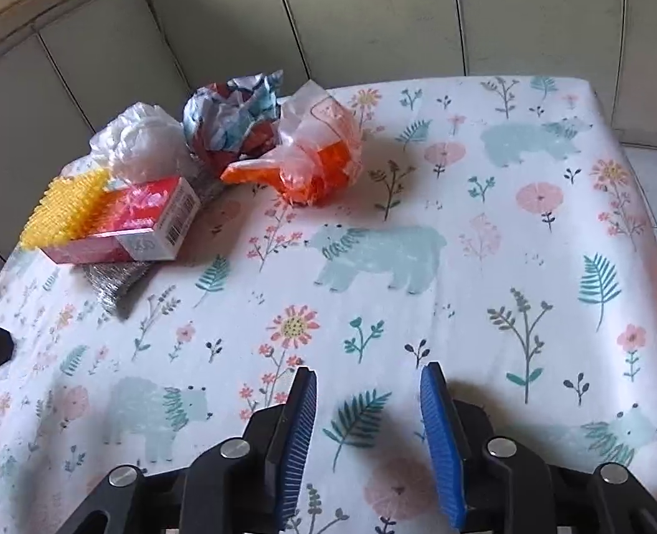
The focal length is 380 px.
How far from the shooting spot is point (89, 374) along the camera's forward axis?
17.8 centimetres

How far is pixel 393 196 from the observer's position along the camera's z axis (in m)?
0.192

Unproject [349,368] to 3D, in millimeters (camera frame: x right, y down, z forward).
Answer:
(7, 38, 141)

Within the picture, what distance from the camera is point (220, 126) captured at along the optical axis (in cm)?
21.4

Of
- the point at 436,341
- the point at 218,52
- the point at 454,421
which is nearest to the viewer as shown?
the point at 454,421

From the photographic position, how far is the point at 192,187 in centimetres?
20.8

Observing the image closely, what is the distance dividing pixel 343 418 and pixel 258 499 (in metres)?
0.066

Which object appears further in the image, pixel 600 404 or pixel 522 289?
pixel 522 289

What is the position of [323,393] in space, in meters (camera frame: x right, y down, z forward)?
(-0.002, 0.047, 0.137)

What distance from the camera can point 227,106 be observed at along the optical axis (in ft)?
0.707

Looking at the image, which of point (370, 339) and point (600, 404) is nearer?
point (600, 404)

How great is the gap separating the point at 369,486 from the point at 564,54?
3.206 feet

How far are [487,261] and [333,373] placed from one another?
0.256 ft

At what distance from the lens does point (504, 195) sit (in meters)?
0.169

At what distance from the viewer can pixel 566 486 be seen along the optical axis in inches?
2.43

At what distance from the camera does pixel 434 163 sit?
197 mm

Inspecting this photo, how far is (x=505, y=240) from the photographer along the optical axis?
15.4 centimetres

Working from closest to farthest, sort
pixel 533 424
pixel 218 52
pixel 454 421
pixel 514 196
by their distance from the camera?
pixel 454 421, pixel 533 424, pixel 514 196, pixel 218 52

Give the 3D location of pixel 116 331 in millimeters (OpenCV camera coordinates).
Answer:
(-121, 35, 192)

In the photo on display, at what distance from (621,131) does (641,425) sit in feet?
3.498

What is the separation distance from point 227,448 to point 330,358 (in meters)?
0.073

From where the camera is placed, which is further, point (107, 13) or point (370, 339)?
point (107, 13)

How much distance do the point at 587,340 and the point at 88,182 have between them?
283 millimetres
